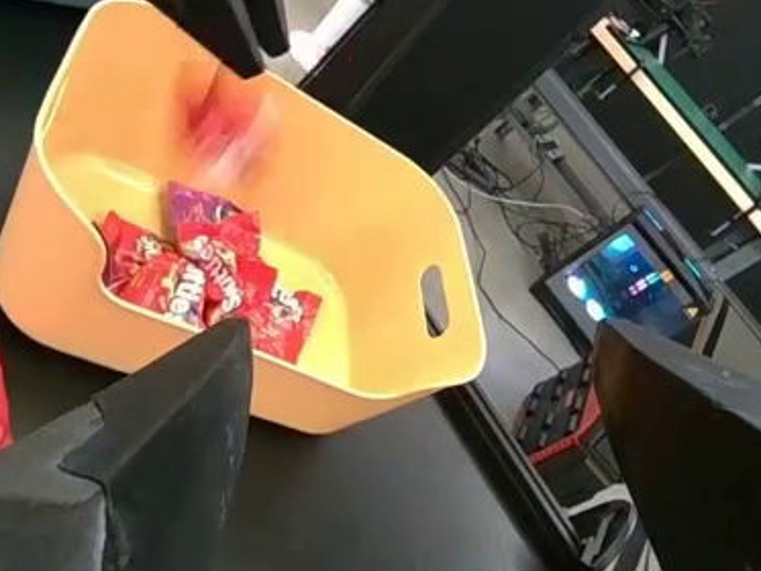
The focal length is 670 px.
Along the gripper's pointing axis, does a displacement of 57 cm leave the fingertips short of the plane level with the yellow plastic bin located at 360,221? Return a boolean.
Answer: false
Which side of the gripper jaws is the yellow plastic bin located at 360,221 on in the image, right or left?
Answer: left
